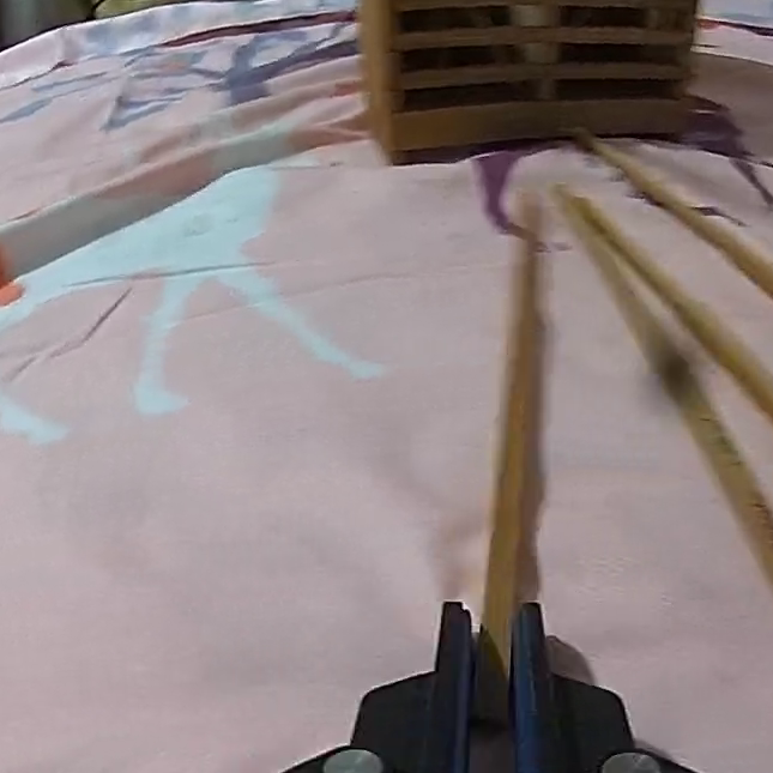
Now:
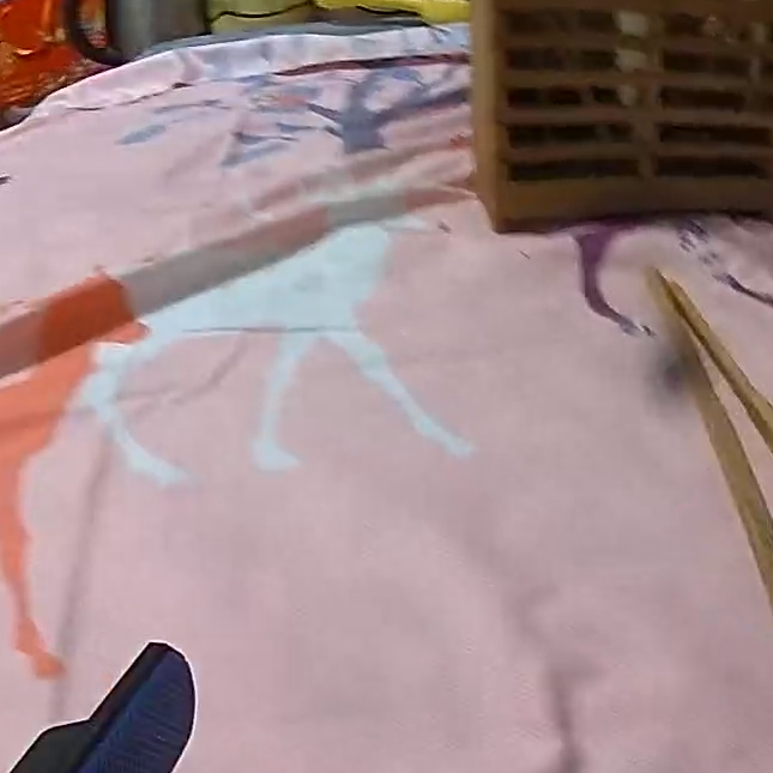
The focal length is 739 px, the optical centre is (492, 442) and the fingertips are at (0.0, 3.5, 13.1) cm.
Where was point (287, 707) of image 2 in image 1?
[178, 676]
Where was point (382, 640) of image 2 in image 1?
[286, 587]
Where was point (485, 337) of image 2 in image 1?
[385, 262]
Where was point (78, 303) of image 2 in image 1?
out of view
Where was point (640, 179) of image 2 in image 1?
[540, 103]
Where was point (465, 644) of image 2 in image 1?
[383, 582]
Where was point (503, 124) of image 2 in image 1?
[396, 50]
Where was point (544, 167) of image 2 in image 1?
[440, 93]
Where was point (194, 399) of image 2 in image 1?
[73, 351]
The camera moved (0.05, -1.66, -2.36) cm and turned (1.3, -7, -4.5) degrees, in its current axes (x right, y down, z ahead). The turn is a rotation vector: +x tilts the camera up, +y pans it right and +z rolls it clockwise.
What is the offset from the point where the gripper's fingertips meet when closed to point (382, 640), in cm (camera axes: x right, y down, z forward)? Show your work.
Match in image 1: (286, 587)
Lens distortion: small
Corrected for the turn = (286, 587) rotated by (-1.3, 7, 4.5) degrees = (369, 588)
Shift in y = 588 − 640 = -52 px
Pixels from centre = 588 − 442 = 146 px
Depth = (focal length × move down − pixels from centre × move ahead) ÷ shift = (739 × (-1.66) − 146 × (-2.36)) ÷ (-52) = (-1226.74 − (-344.56)) ÷ (-52) = -882.18 ÷ (-52) = 17.0 cm
Right of the camera ≈ -2.6 cm
Down from the camera ≈ 4.7 cm
Offset = (right, down, depth) − fingertips = (-2.6, 4.7, 17.0) − (0.0, 3.5, 13.1) = (-2.6, 1.2, 3.9) cm
Is that point where the fingertips would close? no
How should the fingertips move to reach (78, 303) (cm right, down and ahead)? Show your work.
Match in image 1: out of view, so can't triangulate
Depth by eye ≈ 25.4 cm
Right of the camera ≈ -16.3 cm
Down from the camera ≈ -5.4 cm
Offset = (right, down, depth) − fingertips = (-16.3, -5.4, 25.4) − (0.0, 3.5, 13.1) = (-16.3, -8.9, 12.3) cm
Is that point where the fingertips would close? no
